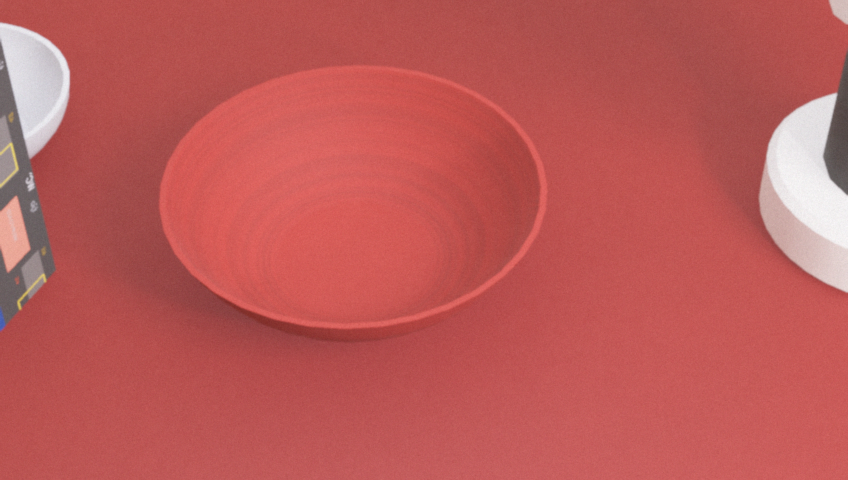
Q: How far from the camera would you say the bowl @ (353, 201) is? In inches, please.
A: 32.0 inches
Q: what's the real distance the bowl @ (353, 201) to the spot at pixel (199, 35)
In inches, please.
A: 6.9 inches
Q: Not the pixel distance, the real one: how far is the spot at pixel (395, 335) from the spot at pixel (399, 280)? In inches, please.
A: 2.7 inches
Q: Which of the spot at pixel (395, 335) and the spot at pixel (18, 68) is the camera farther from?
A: The spot at pixel (18, 68)
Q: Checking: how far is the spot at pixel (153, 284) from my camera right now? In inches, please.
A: 30.5 inches
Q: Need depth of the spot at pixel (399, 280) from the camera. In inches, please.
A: 30.4 inches
